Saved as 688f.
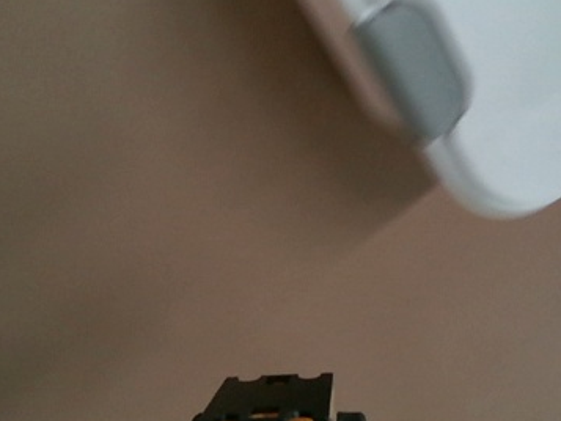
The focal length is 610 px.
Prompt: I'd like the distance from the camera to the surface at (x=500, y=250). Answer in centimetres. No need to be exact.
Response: 52 cm

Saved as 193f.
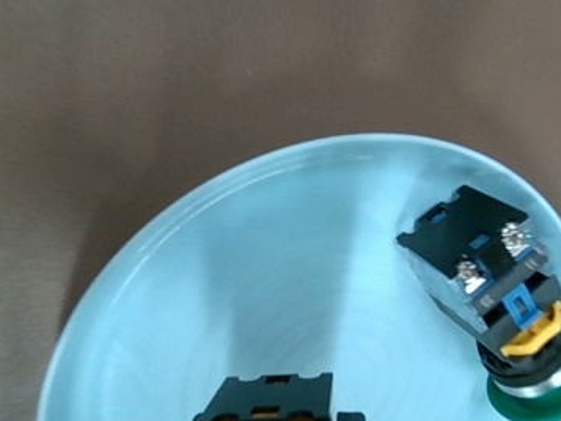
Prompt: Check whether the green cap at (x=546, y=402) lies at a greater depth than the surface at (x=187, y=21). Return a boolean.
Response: True

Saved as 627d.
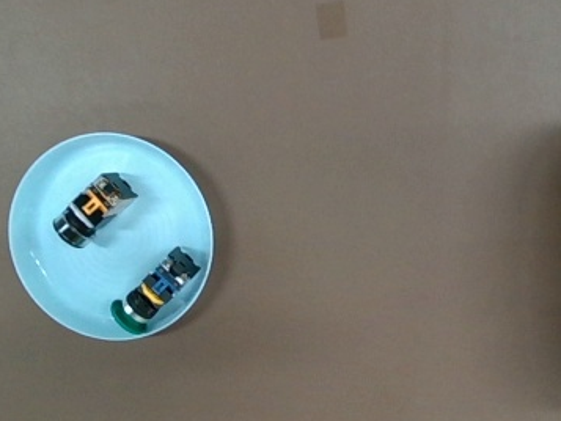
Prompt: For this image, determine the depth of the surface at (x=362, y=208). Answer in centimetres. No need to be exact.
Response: 53 cm

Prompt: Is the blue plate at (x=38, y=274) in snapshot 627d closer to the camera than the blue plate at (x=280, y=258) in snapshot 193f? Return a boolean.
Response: False

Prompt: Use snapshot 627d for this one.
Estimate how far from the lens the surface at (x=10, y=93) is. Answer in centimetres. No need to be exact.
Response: 56 cm

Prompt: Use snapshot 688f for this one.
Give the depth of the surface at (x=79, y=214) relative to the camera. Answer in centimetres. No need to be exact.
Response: 39 cm

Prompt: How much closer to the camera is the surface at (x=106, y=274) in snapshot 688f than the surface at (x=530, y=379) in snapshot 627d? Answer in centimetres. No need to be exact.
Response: 11 cm

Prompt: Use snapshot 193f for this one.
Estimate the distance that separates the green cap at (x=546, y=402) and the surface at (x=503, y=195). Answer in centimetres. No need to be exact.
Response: 7 cm

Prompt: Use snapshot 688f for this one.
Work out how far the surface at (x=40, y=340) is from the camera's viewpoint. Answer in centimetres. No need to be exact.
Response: 41 cm

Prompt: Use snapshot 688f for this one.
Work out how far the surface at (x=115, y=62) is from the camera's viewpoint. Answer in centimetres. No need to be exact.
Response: 37 cm

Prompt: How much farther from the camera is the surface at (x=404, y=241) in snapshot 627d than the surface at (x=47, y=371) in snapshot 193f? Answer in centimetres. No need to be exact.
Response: 36 cm

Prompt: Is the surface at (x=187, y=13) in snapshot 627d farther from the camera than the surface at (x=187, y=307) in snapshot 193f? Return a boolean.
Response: True

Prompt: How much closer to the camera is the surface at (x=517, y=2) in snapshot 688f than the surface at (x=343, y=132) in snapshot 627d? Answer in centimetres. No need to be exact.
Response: 25 cm

